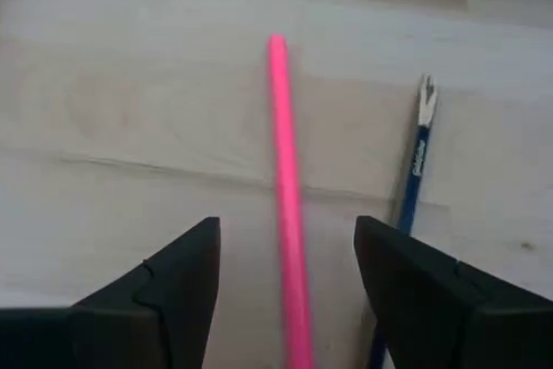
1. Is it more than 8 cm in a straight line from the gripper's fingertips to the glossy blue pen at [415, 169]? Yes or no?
no
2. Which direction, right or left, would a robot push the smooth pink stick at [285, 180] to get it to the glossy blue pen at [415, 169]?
right
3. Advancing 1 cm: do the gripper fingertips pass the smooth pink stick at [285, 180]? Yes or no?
no
